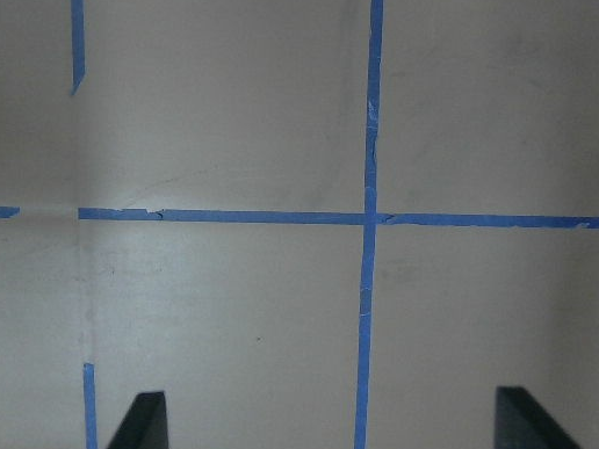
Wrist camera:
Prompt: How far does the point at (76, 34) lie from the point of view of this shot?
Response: 43.1 centimetres

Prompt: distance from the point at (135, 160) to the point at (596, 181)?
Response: 38.5 centimetres

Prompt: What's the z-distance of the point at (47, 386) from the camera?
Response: 49.0 centimetres

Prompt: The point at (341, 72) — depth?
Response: 43.6 centimetres

